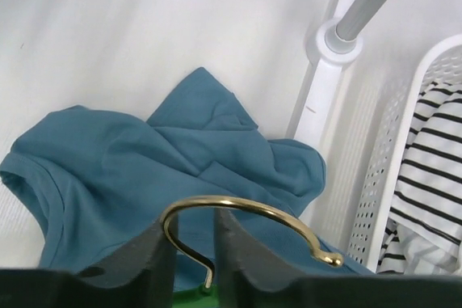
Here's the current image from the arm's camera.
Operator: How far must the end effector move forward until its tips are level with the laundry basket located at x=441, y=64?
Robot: About 21.9 cm.
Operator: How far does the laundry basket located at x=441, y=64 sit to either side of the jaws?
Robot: Around 25.9 cm right.
